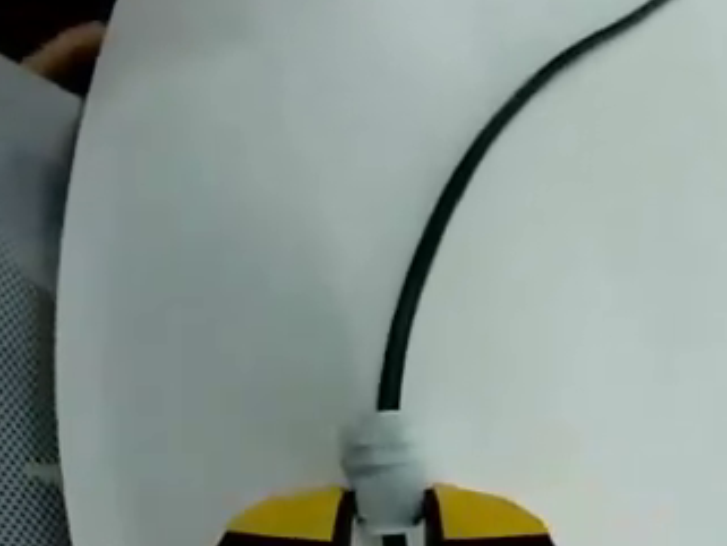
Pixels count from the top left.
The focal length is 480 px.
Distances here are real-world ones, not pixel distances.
Straight-line distance, pixel (467, 510) to pixel (578, 130): 145 millimeters.
Comparing pixel (542, 463) and pixel (578, 130), the more distant object is pixel (578, 130).
Seen from the camera, pixel (50, 311) lies further off than pixel (93, 365) by about 34 millimeters.
By my estimate, pixel (105, 386) is 160 millimeters from the camera.
The distance separating pixel (542, 463) and pixel (30, 461) is roughly 204 millimeters.
The straight-line distance between pixel (105, 386) and pixel (93, 365) is 11 millimeters.
